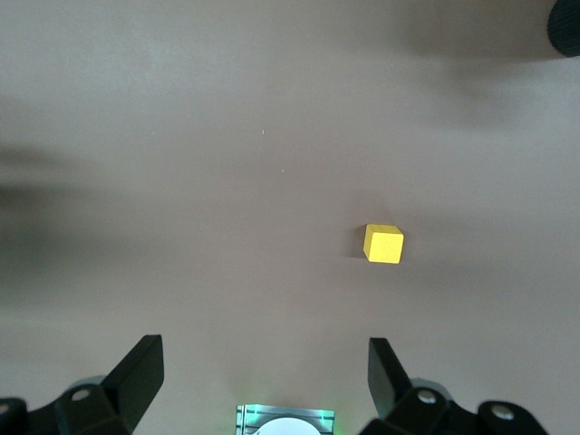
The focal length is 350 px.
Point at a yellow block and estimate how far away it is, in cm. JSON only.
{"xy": [383, 244], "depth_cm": 54.9}
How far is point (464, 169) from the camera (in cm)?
56.7
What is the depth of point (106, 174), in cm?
57.5
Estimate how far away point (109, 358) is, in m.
0.670
